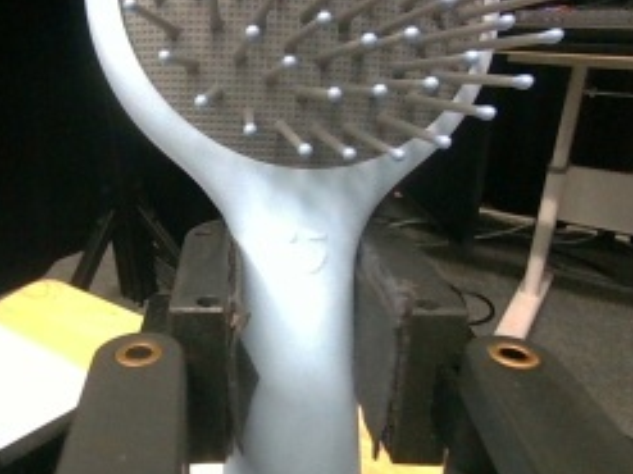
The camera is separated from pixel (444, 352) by 76 millimetres.
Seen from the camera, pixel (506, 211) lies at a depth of 1946 millimetres.
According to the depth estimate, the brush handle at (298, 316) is 89 millimetres from the camera.
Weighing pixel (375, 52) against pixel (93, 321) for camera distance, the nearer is pixel (375, 52).
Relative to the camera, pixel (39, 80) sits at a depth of 1173 millimetres.
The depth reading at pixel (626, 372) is 1418 millimetres.
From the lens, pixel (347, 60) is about 83 millimetres away.
